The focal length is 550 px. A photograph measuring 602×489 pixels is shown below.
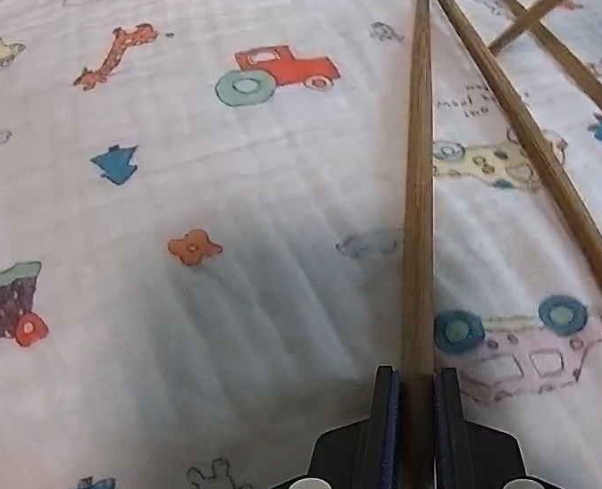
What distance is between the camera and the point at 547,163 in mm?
163

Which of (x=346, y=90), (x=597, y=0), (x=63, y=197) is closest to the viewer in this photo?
(x=63, y=197)

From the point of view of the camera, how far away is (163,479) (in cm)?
11.7

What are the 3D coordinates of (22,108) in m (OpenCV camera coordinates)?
(-0.112, -0.052, 0.193)

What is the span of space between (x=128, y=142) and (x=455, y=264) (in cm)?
11.4

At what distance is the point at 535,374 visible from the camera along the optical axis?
0.127 meters

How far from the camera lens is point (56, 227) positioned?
0.159 meters

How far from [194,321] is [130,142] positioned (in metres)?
0.073

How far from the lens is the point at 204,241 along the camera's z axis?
15.5 cm

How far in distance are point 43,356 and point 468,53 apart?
0.185 m

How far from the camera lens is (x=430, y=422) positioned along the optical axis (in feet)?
0.376

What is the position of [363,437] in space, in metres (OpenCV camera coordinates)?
(0.011, 0.036, 0.098)

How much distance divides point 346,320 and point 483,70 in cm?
11.8

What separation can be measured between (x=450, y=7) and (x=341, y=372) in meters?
0.170

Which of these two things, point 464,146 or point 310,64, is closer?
point 464,146

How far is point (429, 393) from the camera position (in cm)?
11.9

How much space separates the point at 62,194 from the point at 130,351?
2.46 inches

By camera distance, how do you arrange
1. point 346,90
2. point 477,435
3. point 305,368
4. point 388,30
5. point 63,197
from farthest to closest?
point 388,30
point 346,90
point 63,197
point 305,368
point 477,435

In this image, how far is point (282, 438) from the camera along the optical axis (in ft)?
0.400

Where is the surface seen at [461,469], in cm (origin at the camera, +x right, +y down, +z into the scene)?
(2.5, 3.7, 8.1)

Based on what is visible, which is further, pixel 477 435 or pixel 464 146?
pixel 464 146

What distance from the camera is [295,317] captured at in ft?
0.460

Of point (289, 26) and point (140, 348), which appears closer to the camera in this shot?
point (140, 348)
